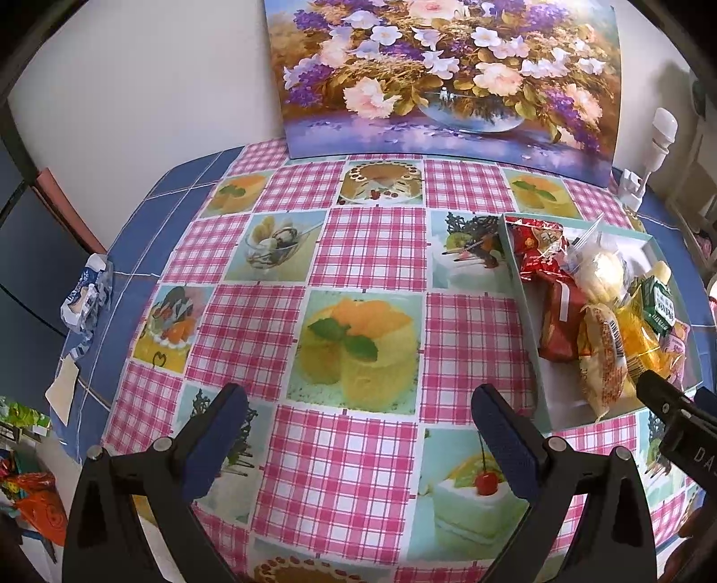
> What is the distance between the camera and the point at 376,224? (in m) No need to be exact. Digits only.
0.32
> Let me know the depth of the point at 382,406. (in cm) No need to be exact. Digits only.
22
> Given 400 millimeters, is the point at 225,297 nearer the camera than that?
Yes
